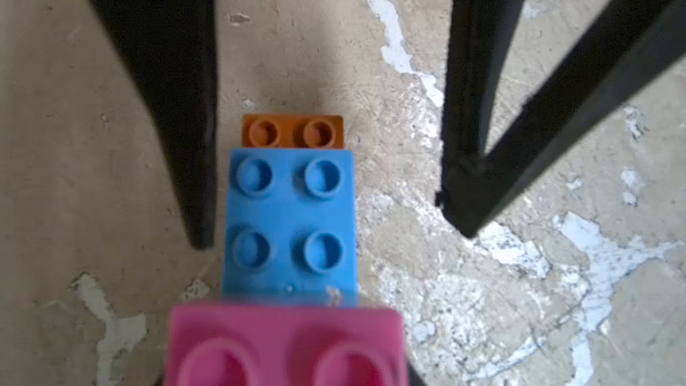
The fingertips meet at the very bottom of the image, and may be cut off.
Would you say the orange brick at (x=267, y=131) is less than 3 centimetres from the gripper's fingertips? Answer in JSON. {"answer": false}
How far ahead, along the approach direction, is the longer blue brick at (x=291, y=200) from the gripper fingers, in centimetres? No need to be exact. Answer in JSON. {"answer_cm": 2}
